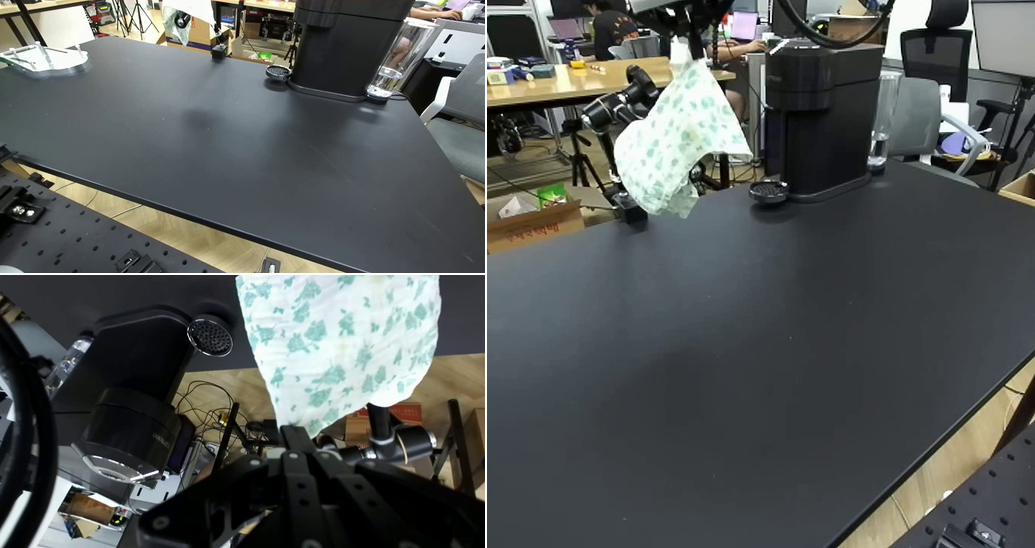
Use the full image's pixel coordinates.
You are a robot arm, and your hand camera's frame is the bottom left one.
Q: Determine the physical width of the round perforated tray at (211, 338).
(a) 0.091 m
(b) 0.341 m
(c) 0.176 m
(d) 0.047 m
A: (a) 0.091 m
Q: Tell me the distance from the camera to the tall black machine at (128, 400).
(a) 0.116 m
(b) 0.412 m
(c) 0.219 m
A: (b) 0.412 m
Q: Any idea how far the round perforated tray at (211, 338) is from the tall black machine at (128, 400)?
(a) 0.137 m
(b) 0.091 m
(c) 0.206 m
A: (c) 0.206 m
Q: Depth to the black jointed stand at (415, 442), please.
(a) 0.063 m
(b) 0.138 m
(c) 0.302 m
(d) 0.029 m
A: (c) 0.302 m
